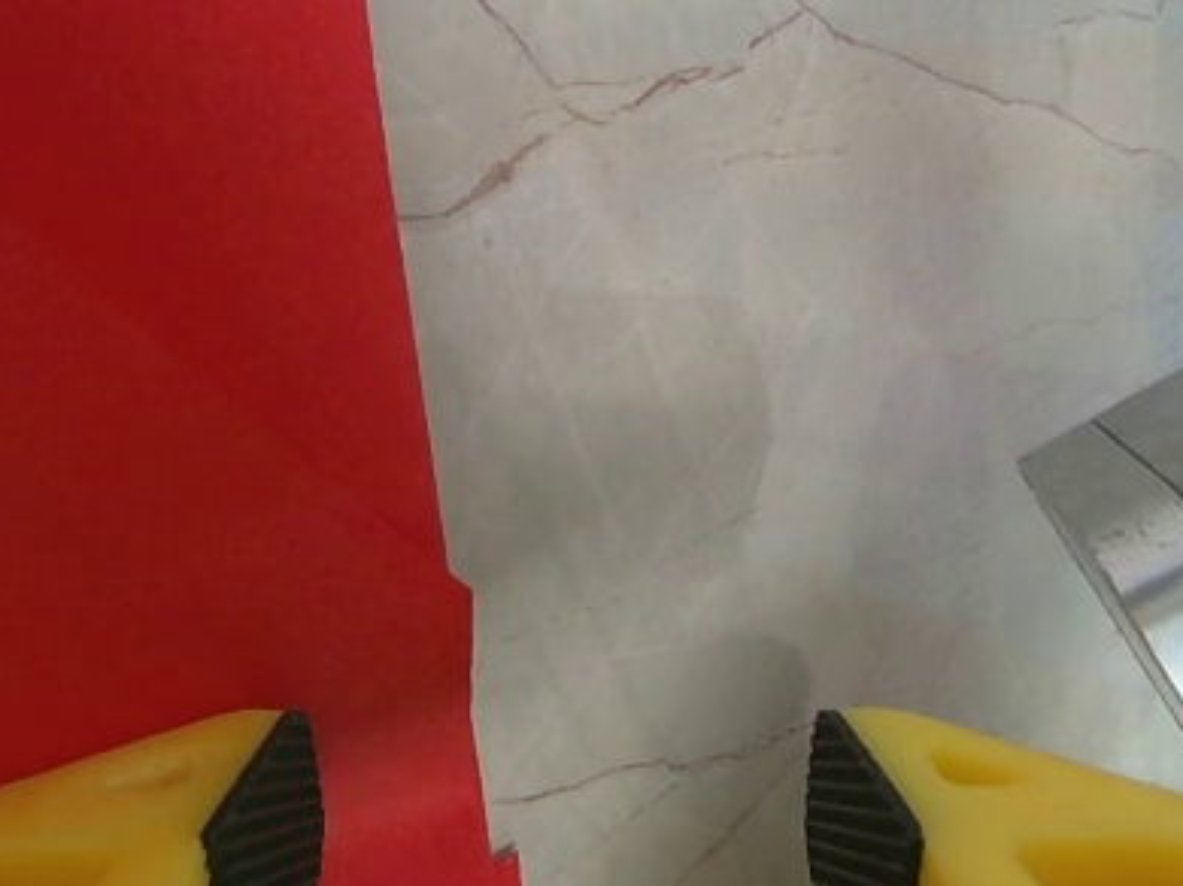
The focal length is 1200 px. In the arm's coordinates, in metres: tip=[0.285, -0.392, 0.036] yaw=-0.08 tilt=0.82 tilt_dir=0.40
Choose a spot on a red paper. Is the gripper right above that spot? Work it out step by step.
Red paper: pixel (10, 423)
Where the gripper would land: (438, 708)
Gap right in the image ~ -0.035 m
Gap up in the image ~ 0.030 m
Image right, in the arm's axes = (cos(yaw), sin(yaw)) = (cos(-0.08), sin(-0.08)) = (0.997, -0.080)
Image up, in the arm's axes = (-sin(yaw), cos(yaw)) = (0.080, 0.997)
Move = gap right * image right + gap up * image up = -0.035 * (0.997, -0.080) + 0.030 * (0.080, 0.997) = (-0.032, 0.033) m
New position = tip + move = (0.285, -0.392) + (-0.032, 0.033) = (0.253, -0.359) m
Distance to move = sqrt((-0.032)**2 + 0.033**2) = 0.046 m
Lined up (within 0.02 m)? 0.046 >= 0.02, so no
